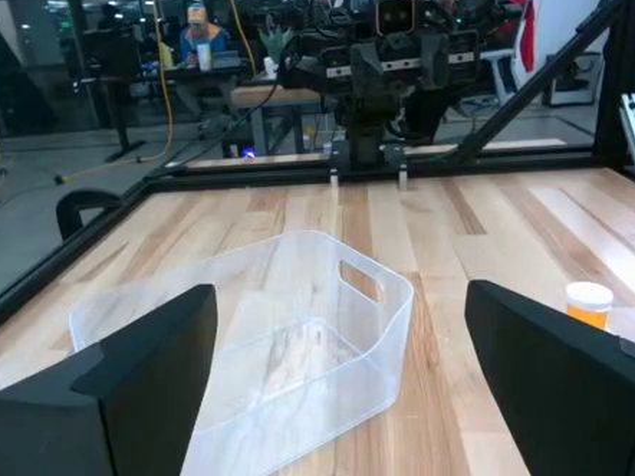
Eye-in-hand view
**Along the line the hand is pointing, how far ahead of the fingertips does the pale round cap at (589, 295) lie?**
16 cm

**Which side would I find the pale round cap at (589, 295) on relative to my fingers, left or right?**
right

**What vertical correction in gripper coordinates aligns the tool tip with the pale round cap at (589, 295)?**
down by 9 cm

